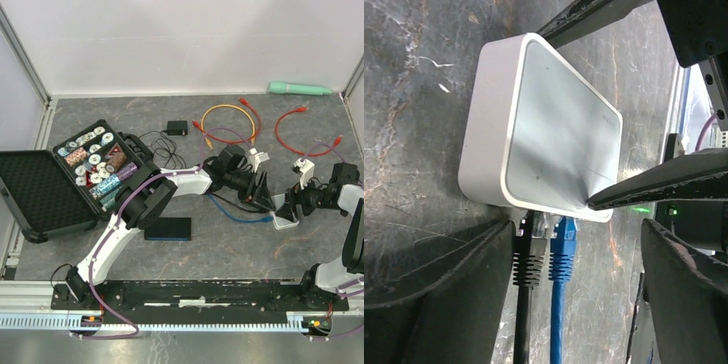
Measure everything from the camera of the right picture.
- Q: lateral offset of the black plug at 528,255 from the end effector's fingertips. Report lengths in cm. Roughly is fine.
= 2 to the left
